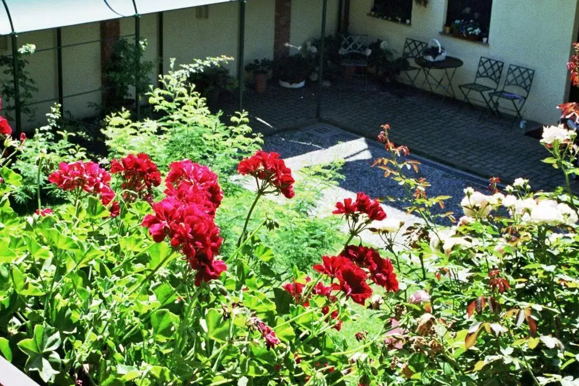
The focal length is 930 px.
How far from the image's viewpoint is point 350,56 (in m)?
15.7

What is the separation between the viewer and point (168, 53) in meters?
14.0

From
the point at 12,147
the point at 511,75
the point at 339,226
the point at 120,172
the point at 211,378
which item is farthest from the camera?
the point at 511,75

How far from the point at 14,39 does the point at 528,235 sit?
26.6ft

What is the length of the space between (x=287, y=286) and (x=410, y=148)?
393 inches

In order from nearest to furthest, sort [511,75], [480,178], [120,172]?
[120,172], [480,178], [511,75]

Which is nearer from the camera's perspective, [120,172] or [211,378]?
[211,378]

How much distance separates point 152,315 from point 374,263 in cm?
73

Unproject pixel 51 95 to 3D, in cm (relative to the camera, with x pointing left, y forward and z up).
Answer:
(323, 1260, 132)

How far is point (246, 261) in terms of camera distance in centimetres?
277

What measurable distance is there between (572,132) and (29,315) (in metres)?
2.22

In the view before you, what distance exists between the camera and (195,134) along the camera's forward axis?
764 centimetres

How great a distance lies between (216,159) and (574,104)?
419 cm

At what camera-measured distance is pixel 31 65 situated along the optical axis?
12224mm

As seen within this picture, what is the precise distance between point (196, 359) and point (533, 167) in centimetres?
1029

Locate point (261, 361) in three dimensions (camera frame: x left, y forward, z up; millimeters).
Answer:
(71, 2392, -434)

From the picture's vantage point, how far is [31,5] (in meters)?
10.6

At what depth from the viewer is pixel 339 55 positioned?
51.8 ft

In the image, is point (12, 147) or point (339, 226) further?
point (12, 147)

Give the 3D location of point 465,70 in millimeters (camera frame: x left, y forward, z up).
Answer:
(-2777, 14541, 1927)

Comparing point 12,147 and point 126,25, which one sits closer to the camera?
point 12,147

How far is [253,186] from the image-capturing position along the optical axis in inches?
392

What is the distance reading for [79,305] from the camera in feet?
7.87
